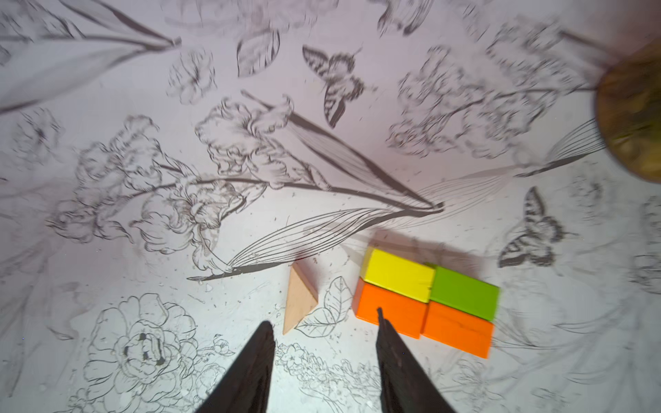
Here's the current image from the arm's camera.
* **the point at column 78, row 105 depth estimate (m):** 0.259
* **viewer distance to the tan triangle @ column 300, row 300 (m):** 0.223
* **the tan triangle @ column 300, row 300 ↔ the point at column 314, row 69 distance (m):** 0.236
* **the point at column 412, row 158 / the point at column 70, row 311 distance (m):** 0.381
* **the point at column 314, row 69 camera depth (m):** 0.268
* **the point at column 412, row 158 depth (from camera) (m):** 0.256
* **the point at column 321, row 156 depth estimate (m):** 0.255
* **the point at column 458, row 202 distance from the point at column 78, row 105 (m):** 0.433
